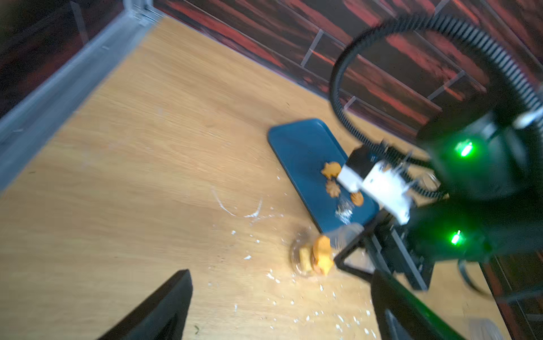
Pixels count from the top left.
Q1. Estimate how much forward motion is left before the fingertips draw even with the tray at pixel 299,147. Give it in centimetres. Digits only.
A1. 40.4

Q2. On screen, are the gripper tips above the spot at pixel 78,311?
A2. yes

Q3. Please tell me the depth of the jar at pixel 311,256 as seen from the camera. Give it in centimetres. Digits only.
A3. 31.3

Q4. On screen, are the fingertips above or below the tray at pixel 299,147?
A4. below

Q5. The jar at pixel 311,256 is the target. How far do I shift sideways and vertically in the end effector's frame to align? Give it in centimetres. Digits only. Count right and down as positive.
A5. (+5.5, +16.9)

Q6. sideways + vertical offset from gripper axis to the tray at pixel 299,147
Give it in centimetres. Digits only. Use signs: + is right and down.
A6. (+5.6, +8.2)

